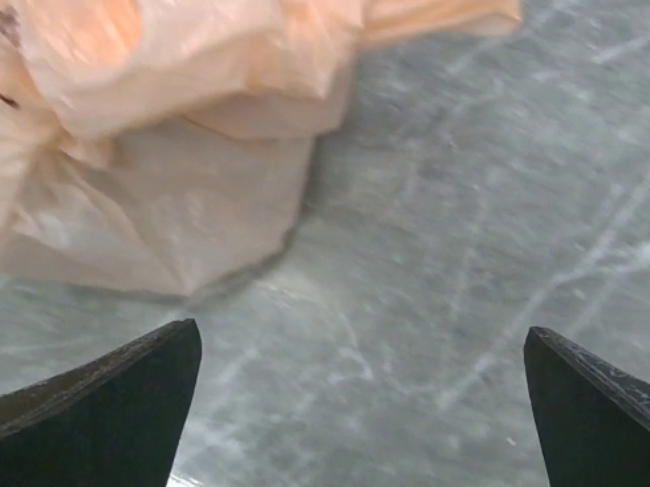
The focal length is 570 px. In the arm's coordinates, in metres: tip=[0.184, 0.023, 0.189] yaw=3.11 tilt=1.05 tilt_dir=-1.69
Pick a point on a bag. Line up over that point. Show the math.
Bag: pixel (141, 73)
Spot straight below the gripper: (323, 349)
Error right in the image ≈ -0.061 m
Error up in the image ≈ 0.069 m
Image right, in the arm's axes = (cos(yaw), sin(yaw)) = (cos(3.11), sin(3.11)) = (-1.000, 0.032)
Image up, in the arm's axes = (-sin(yaw), cos(yaw)) = (-0.032, -1.000)
Move = error right * image right + error up * image up = -0.061 * (-1.000, 0.032) + 0.069 * (-0.032, -1.000) = (0.059, -0.071) m
Target = tip + move = (0.184, 0.023) + (0.059, -0.071) = (0.243, -0.048) m
Distance to move = sqrt(0.059^2 + (-0.071)^2) = 0.092 m
Lined up before moving (within 0.02 m)? 0.092 >= 0.02, so no
